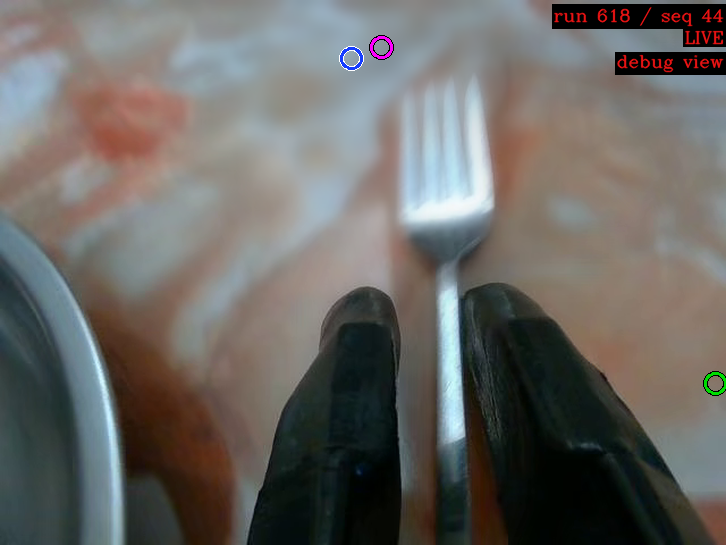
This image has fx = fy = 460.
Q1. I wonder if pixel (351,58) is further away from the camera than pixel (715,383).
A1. Yes.

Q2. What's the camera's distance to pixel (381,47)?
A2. 6.5 in.

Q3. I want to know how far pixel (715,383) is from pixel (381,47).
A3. 5.6 in.

